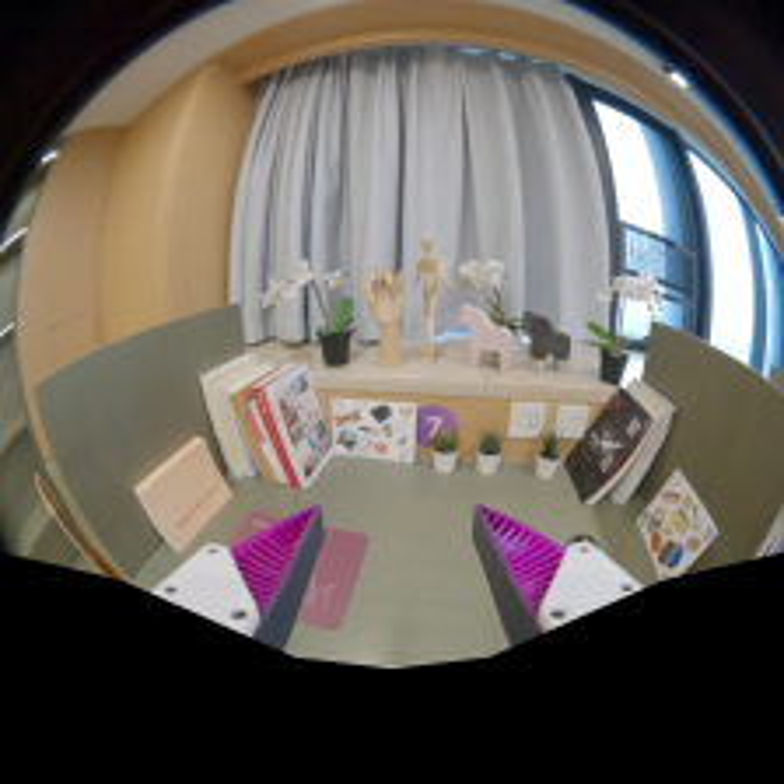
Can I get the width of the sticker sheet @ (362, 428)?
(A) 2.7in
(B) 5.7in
B
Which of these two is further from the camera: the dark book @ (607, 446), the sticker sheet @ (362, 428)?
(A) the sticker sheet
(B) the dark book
A
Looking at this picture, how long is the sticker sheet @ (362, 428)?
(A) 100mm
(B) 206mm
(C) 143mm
B
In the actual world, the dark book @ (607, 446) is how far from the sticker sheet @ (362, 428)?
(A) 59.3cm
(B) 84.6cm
A
